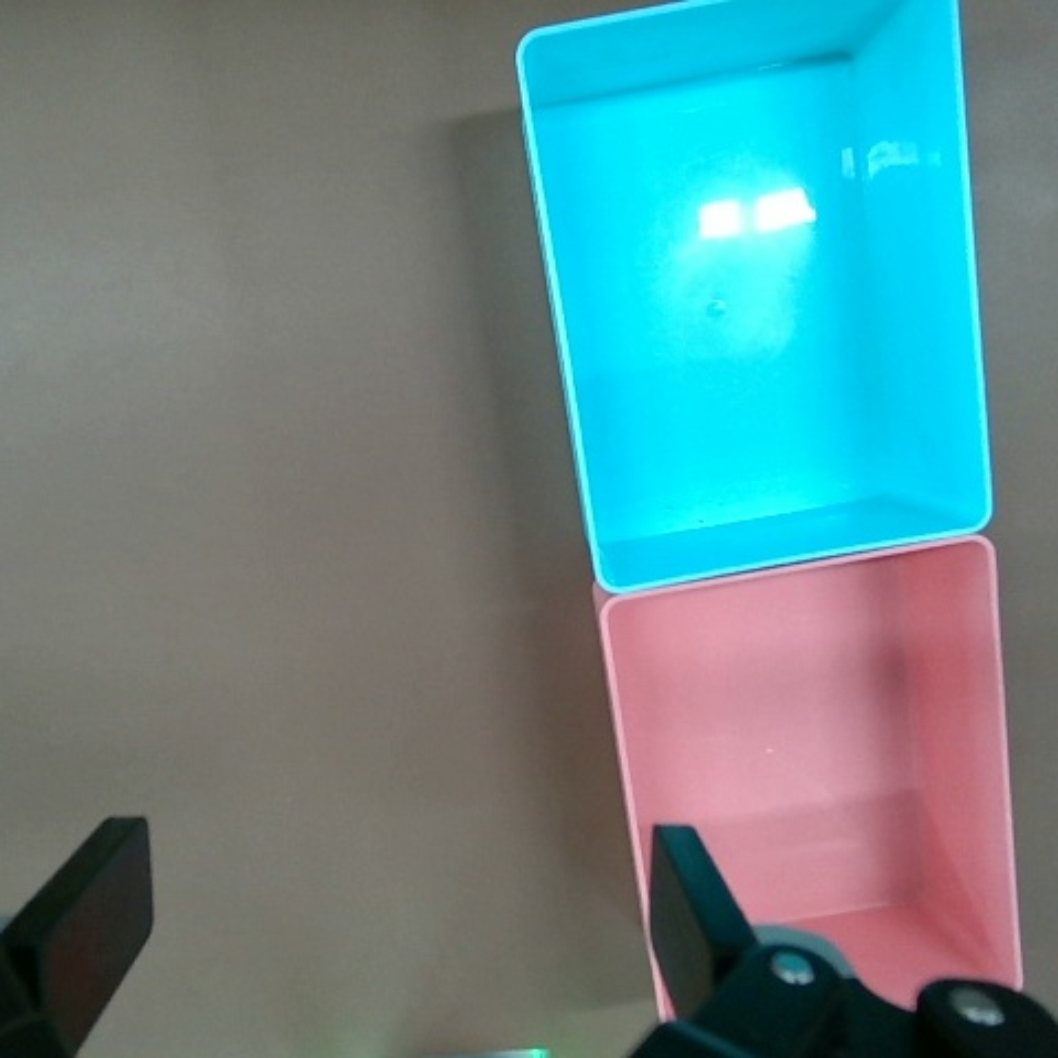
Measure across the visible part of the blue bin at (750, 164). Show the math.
True size ≈ 25.1 cm
Opposite edges: (555, 312), (973, 248)
Size in pixels = √((973 − 555)² + (312 − 248)²) = 423 px
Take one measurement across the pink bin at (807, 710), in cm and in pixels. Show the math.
True size ≈ 25.5 cm
Opposite edges: (628, 817), (1006, 761)
Size in pixels = √((1006 − 628)² + (817 − 761)²) = 382 px
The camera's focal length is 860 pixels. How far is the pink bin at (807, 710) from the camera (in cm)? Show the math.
Depth = focal length × true size / size in pixels = 860 × 25.5 / 382 = 57.4 cm
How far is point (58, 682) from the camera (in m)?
0.62
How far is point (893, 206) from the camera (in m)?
0.54
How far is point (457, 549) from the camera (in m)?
0.61
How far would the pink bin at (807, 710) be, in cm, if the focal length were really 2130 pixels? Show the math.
Depth = focal length × true size / size in pixels = 2130 × 25.5 / 382 = 142.2 cm
